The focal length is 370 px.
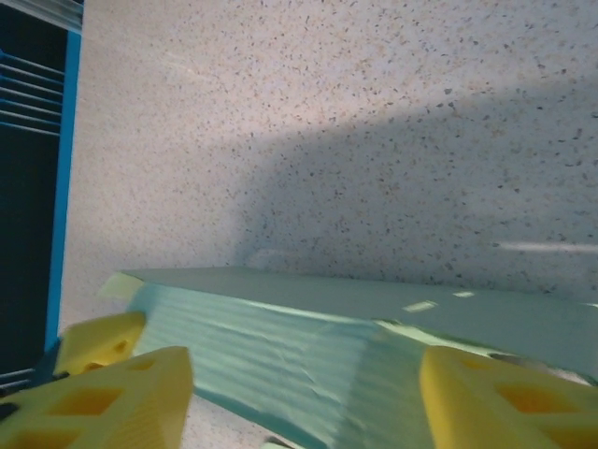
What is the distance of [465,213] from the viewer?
0.693ft

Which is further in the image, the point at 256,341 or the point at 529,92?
the point at 529,92

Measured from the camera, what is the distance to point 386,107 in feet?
0.806

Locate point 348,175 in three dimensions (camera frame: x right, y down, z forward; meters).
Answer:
(0.035, -0.038, 0.262)

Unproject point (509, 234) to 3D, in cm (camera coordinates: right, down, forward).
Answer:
(11.3, 0.3, 19.7)

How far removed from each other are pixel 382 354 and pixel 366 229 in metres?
0.159

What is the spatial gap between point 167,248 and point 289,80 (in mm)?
225

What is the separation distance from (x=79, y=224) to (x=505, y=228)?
1.917 ft

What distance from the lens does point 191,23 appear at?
0.395m

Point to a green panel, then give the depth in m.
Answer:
(308, 356), 0.106 m

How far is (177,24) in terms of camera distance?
1.354ft

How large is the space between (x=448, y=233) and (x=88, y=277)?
517 mm

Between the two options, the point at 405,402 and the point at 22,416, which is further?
the point at 405,402

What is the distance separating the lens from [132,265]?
453 mm

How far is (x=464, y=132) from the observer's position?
213 mm

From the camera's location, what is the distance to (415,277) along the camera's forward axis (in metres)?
0.228

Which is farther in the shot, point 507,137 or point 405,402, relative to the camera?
point 507,137

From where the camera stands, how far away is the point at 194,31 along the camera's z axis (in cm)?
39.1
